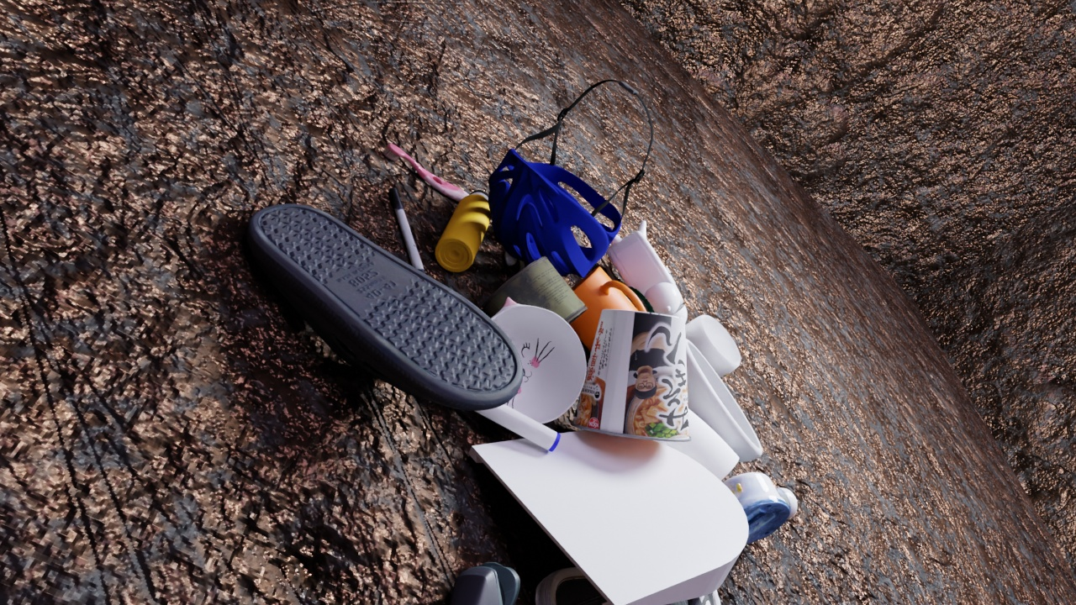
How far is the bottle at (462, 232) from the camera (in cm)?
88.6
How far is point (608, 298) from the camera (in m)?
0.90
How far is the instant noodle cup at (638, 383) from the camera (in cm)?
79.5
